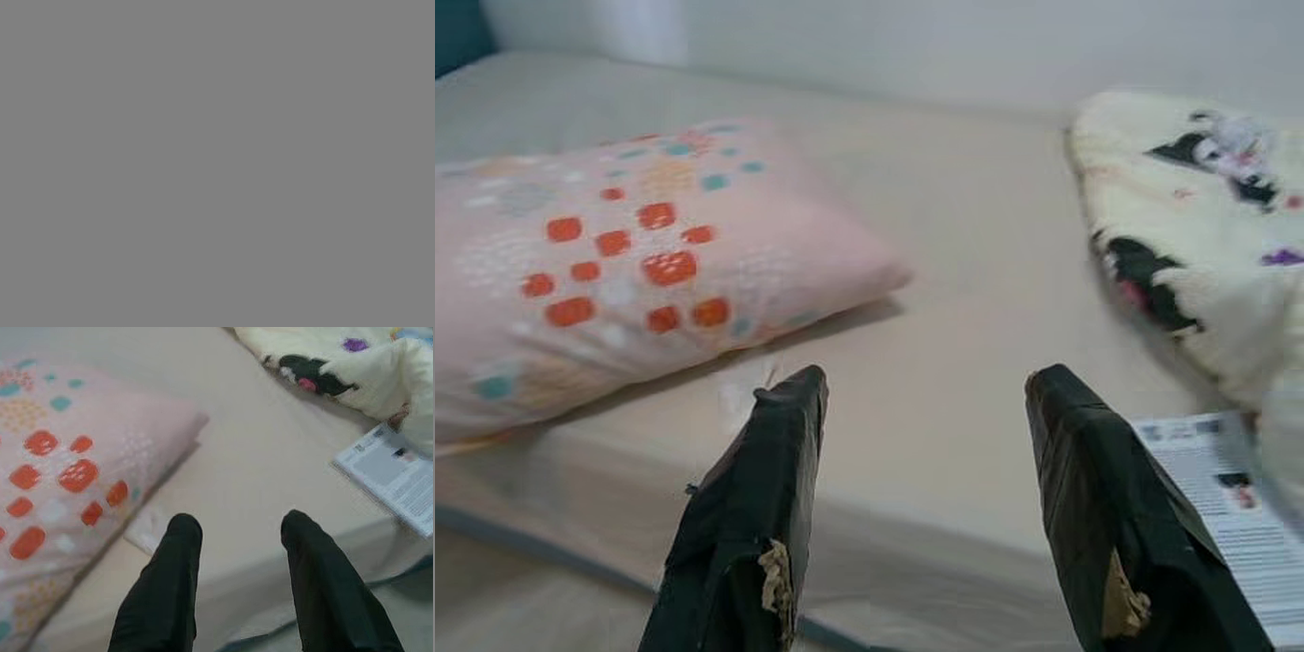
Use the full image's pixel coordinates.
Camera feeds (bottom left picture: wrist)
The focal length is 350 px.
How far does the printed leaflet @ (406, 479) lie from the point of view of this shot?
about 24.5 in
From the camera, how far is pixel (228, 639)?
about 25.8 in
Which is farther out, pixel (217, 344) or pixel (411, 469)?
pixel (217, 344)
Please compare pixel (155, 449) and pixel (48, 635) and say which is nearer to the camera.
pixel (48, 635)
